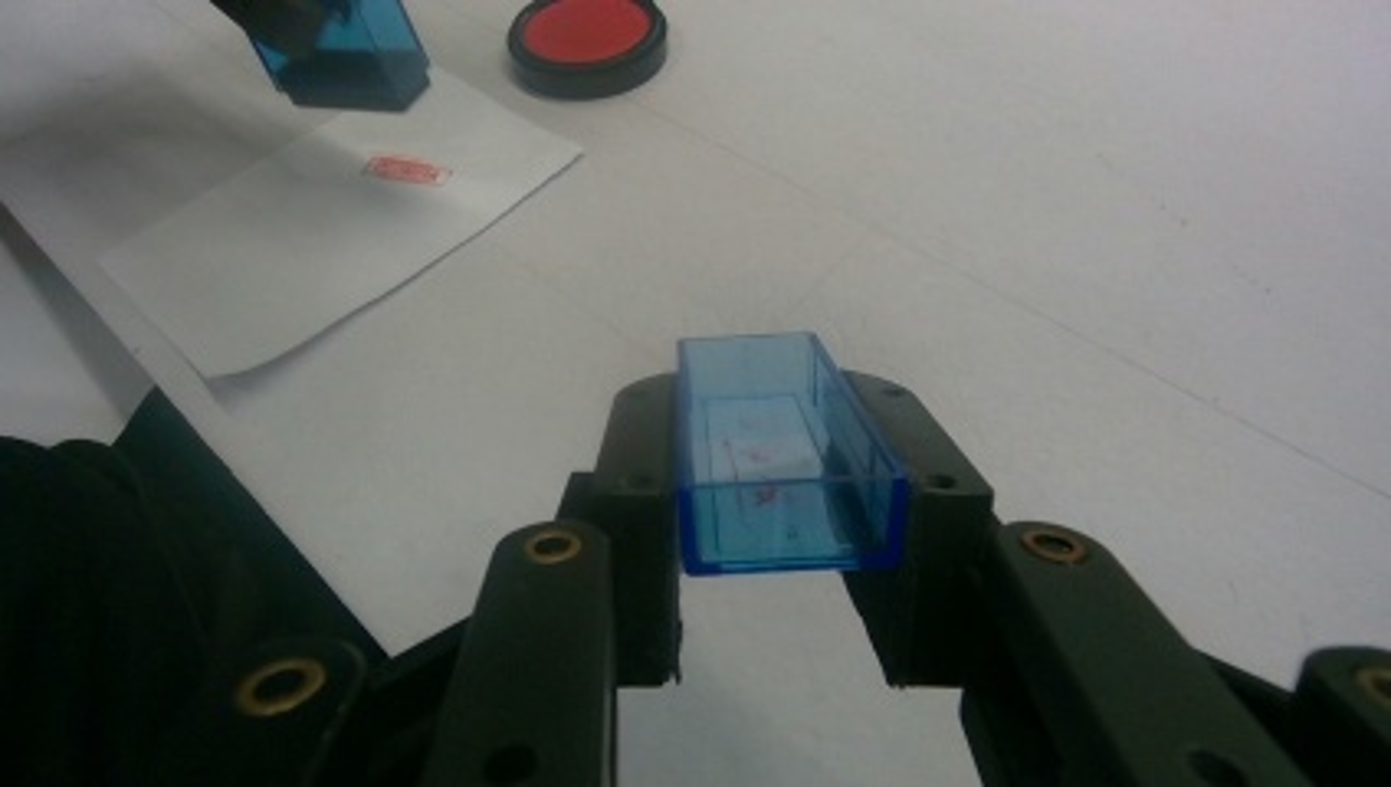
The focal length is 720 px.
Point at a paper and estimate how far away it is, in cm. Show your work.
Pixel: (329, 231)
Edges: (158, 325), (513, 114)
Apparent size = sqrt((513 - 158)^2 + (325 - 114)^2) = 413 px
Real size: about 15.0 cm
Distance from the camera = focal length * real size / apparent size = 720 * 15.0 / 413 = 26.2 cm
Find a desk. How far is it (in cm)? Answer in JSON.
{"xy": [1064, 214], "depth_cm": 25.1}
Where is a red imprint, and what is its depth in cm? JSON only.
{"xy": [405, 172], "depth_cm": 27.6}
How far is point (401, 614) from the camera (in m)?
0.181
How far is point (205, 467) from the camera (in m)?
0.237
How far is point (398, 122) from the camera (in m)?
0.293
